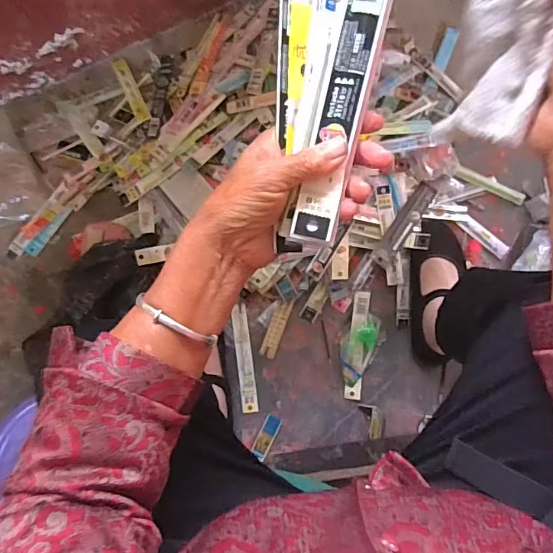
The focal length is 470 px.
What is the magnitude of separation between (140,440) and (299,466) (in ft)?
1.346

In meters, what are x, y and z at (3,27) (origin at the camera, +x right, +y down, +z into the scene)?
(-0.424, -0.388, 0.724)

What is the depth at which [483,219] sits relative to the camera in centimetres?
78.9

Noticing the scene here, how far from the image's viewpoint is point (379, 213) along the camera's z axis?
2.493ft

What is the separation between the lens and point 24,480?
10.62 inches

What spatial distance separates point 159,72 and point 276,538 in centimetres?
83.0

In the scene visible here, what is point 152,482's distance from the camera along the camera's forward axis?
0.994 ft

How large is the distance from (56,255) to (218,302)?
62.1 cm

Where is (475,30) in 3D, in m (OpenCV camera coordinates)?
(0.134, -0.165, 0.313)

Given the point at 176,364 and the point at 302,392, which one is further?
the point at 302,392

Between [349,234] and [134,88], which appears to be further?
[134,88]

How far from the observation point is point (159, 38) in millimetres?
849

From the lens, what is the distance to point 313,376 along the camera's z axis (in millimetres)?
780

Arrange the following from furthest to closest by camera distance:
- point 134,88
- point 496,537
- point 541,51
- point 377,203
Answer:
point 134,88 > point 377,203 > point 541,51 > point 496,537

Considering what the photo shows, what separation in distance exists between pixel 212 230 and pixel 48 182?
699mm

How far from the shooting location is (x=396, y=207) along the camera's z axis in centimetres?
76.6

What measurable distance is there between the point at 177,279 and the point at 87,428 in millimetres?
104

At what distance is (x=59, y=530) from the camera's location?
24.7 cm

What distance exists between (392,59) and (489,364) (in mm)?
618

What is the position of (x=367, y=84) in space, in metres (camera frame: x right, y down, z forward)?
(0.057, -0.120, 0.291)

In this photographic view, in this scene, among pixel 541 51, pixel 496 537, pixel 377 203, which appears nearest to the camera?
pixel 496 537

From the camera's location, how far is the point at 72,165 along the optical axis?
2.831ft
